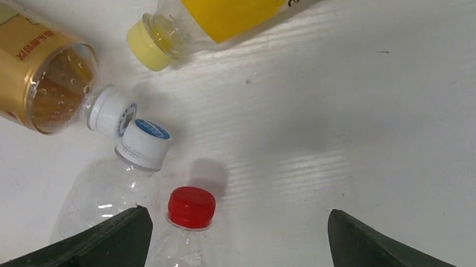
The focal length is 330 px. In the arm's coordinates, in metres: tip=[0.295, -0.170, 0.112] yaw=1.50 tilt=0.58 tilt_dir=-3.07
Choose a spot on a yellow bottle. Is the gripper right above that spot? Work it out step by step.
Yellow bottle: at (199, 17)
Where the gripper would land: (257, 157)
Gap right in the image ≈ -0.026 m
Gap up in the image ≈ 0.089 m
Image right, in the arm's axes = (cos(yaw), sin(yaw)) = (cos(1.50), sin(1.50)) = (0.071, 0.997)
Image up, in the arm's axes = (-sin(yaw), cos(yaw)) = (-0.997, 0.071)
Move = gap right * image right + gap up * image up = -0.026 * (0.071, 0.997) + 0.089 * (-0.997, 0.071) = (-0.091, -0.020) m
New position = tip + move = (0.295, -0.170) + (-0.091, -0.020) = (0.204, -0.190) m
Distance to move = sqrt((-0.091)^2 + (-0.020)^2) = 0.093 m
Lined up (within 0.02 m)? 0.093 >= 0.02, so no
